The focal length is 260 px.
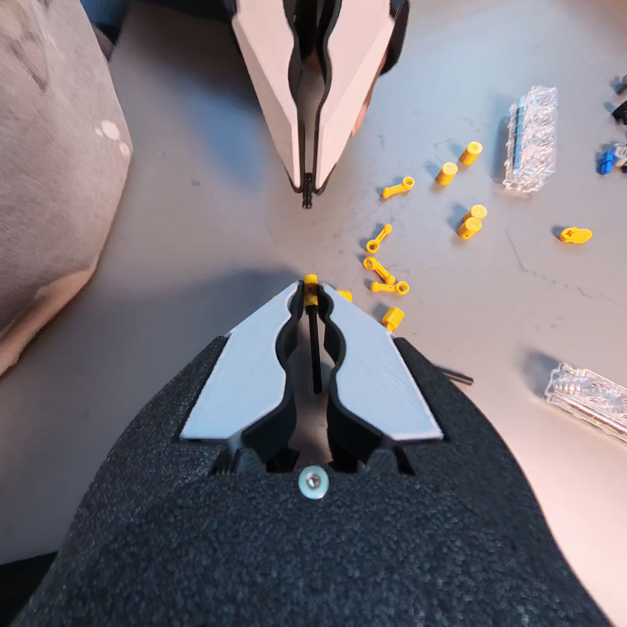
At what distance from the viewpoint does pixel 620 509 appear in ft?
0.446

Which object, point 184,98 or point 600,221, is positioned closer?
point 600,221

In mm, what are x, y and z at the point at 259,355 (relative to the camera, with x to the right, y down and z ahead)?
(-18, 14, 88)

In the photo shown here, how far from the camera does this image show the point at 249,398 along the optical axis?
73 mm

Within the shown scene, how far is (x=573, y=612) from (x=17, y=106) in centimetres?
24.7

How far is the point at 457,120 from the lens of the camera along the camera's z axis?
0.192 m

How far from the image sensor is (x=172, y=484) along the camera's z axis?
2.16 inches

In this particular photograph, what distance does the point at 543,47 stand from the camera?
0.208m

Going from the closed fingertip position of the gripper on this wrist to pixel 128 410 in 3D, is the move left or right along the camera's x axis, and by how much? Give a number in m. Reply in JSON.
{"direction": "left", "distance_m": 0.104}

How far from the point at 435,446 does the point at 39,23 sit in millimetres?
259

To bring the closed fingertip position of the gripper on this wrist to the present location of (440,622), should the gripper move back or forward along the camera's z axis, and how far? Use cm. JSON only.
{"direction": "back", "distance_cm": 11.6}

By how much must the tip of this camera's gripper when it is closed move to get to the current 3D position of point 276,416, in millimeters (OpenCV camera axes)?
(-10, 41, -84)

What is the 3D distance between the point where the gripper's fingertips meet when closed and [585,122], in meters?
0.237

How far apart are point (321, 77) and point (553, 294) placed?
0.224 meters

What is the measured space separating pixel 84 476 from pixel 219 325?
0.342ft

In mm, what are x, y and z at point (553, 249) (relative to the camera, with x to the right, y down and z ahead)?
(155, -41, 170)

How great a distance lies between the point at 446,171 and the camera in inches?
6.75

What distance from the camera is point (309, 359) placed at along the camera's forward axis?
6.07 inches

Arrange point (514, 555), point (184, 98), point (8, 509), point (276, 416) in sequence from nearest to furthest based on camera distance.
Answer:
point (514, 555) < point (276, 416) < point (8, 509) < point (184, 98)

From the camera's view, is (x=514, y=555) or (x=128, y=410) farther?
(x=128, y=410)

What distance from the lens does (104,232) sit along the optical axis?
0.164 m

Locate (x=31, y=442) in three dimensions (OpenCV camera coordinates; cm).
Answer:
(-15.3, 7.0, 14.3)

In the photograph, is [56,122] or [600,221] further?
[600,221]

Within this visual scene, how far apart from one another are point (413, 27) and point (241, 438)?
31.6 cm

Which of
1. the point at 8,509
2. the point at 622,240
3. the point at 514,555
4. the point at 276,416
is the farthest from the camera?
the point at 622,240

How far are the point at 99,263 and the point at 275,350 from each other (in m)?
0.152

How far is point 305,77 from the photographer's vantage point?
0.657 ft
